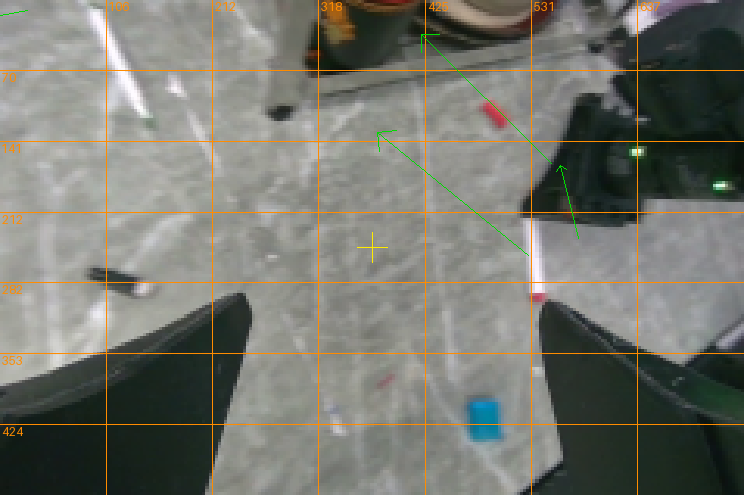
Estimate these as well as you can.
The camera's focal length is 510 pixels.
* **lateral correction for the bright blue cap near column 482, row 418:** Right.
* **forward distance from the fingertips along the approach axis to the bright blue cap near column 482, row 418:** 7 cm.
